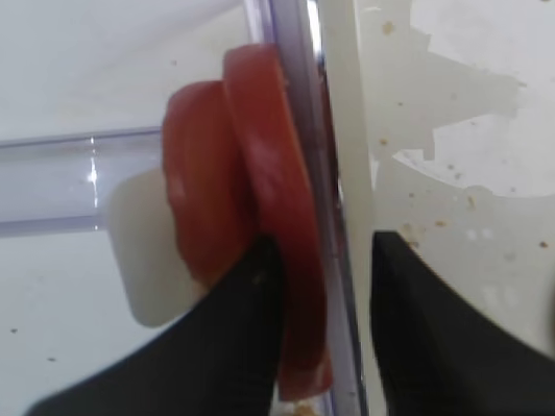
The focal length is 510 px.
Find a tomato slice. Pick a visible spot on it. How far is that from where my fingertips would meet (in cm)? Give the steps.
Where the fingertips would meet: at (329, 269), depth ≈ 12.1 cm
Tomato slice: at (263, 122), depth ≈ 10.6 cm
Forward = object depth - fingertip depth = 10.6 - 12.1 = -1.5 cm
Right of the fingertips ≈ -1.4 cm
Down from the fingertips ≈ -3.4 cm
Distance = √(forward² + right² + down²) = √((-1.5)² + (-1.4)² + (-3.4)²) = 4.0 cm
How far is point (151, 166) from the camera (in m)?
0.174
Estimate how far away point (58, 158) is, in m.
0.176
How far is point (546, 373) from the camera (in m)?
0.062
